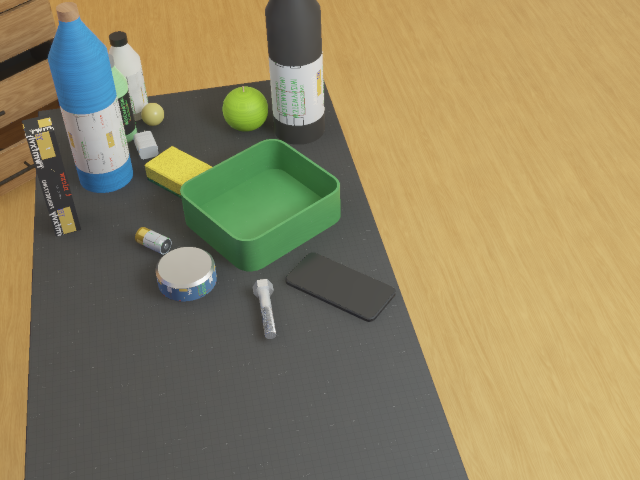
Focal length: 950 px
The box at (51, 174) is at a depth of 1.39 m.
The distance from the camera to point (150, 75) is 2.93 m.
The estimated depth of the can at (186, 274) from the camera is 1.35 m.
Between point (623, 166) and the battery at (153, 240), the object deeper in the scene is point (623, 166).
